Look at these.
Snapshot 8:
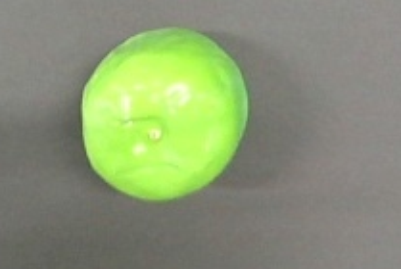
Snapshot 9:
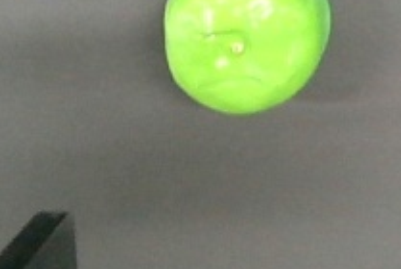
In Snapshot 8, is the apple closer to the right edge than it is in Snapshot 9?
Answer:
No.
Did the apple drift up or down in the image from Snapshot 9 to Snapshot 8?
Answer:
Down.
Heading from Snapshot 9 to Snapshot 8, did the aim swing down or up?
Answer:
Up.
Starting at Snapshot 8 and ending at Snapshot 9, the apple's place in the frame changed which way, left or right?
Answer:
Right.
